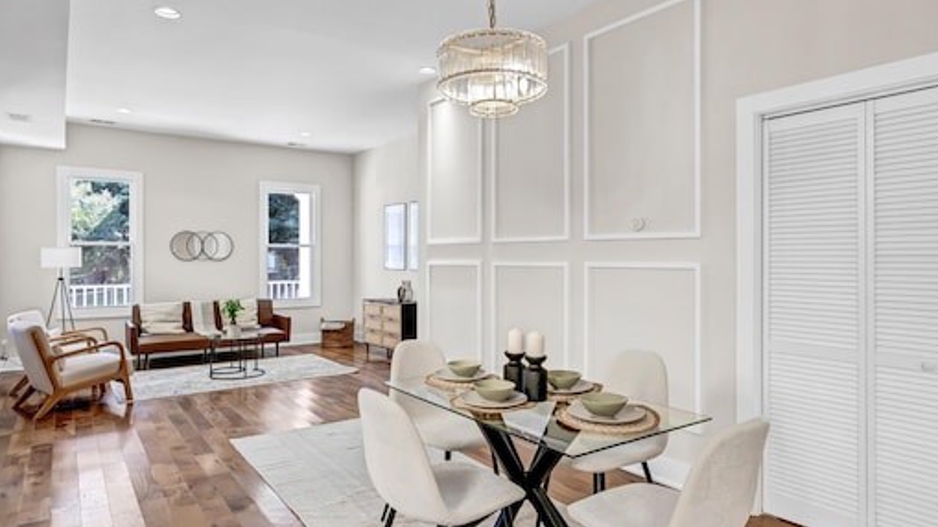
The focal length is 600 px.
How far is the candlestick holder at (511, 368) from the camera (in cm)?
249.6
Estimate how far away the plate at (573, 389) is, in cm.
246.3
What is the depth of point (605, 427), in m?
1.989
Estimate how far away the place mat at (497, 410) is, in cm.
217.0
